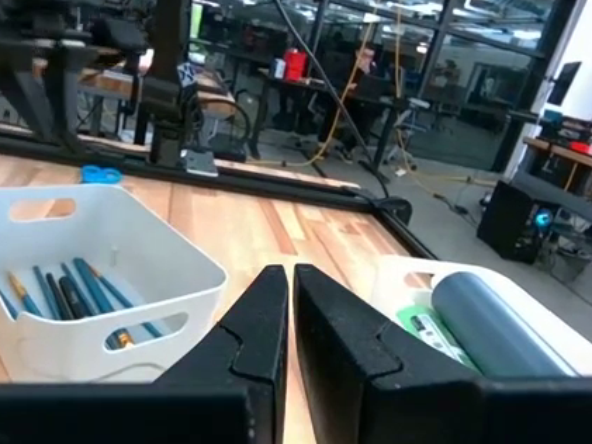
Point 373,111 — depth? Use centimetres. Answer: approximately 366 cm
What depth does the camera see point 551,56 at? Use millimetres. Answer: approximately 3913 mm
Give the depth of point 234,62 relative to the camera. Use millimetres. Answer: approximately 3376 mm
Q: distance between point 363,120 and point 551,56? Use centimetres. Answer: approximately 169 cm
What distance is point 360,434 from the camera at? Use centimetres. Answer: approximately 6 cm
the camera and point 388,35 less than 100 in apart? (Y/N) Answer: N
